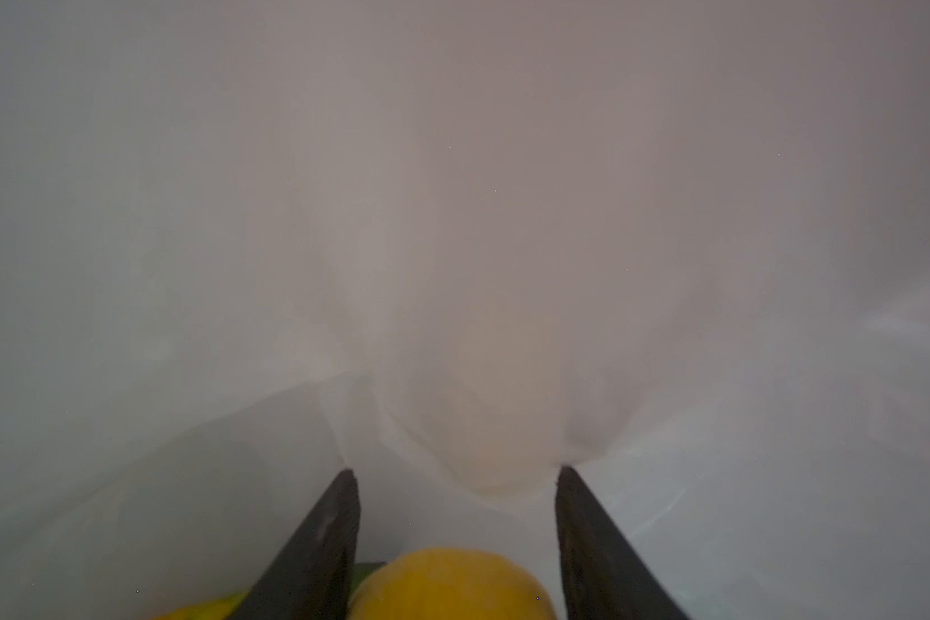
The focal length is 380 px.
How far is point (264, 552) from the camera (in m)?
0.162
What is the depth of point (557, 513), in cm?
9.5
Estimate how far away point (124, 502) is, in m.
0.164
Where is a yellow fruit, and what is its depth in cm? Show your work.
Location: (439, 583)
Edges: (362, 584), (540, 584)
Apparent size = 540 - 362 = 178 px
Actual size ≈ 3.8 cm
Depth = focal length * actual size / apparent size = 380 * 3.8 / 178 = 8.1 cm
